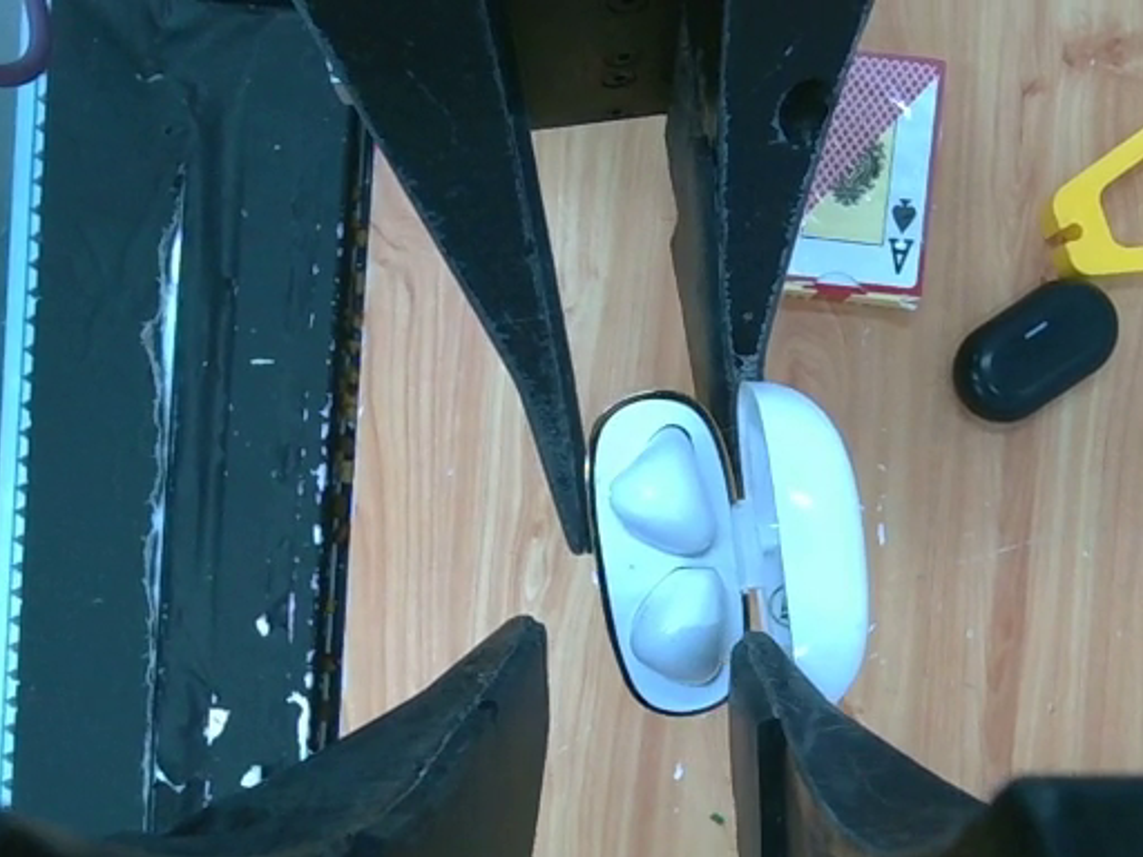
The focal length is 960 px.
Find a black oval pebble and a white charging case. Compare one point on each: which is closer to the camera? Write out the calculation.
Black oval pebble: pixel (1041, 344), depth ≈ 35.9 cm
White charging case: pixel (699, 545), depth ≈ 14.5 cm
Compare the depths: 14.5 < 35.9
Closer to the camera: white charging case
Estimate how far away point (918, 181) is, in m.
0.358
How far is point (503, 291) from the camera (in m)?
0.134
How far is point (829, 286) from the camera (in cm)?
35.9
